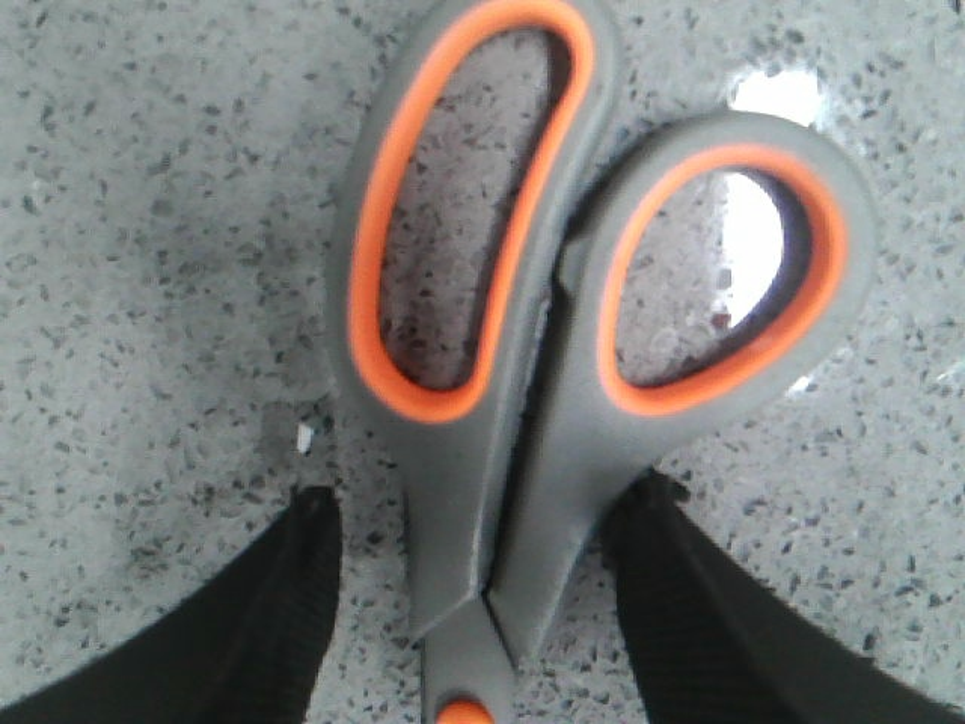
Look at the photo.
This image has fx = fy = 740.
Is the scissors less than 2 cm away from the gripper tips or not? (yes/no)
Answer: Yes
